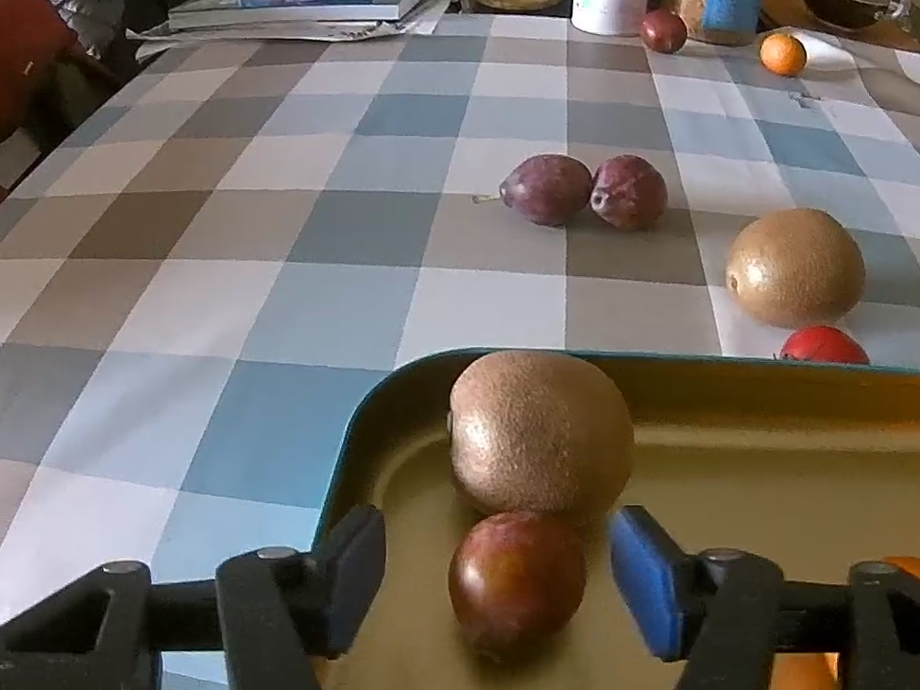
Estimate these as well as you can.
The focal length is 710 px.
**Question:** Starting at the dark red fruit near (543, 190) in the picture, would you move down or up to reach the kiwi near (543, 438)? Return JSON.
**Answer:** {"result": "down"}

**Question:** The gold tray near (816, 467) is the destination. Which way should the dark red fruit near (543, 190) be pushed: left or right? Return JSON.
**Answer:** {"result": "right"}

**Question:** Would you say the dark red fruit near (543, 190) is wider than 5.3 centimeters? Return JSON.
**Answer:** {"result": false}

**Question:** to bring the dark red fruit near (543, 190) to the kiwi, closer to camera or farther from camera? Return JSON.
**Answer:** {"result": "closer"}

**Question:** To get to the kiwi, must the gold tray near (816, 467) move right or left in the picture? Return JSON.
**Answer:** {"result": "left"}

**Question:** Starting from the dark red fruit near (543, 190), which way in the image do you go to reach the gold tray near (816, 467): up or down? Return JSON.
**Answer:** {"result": "down"}

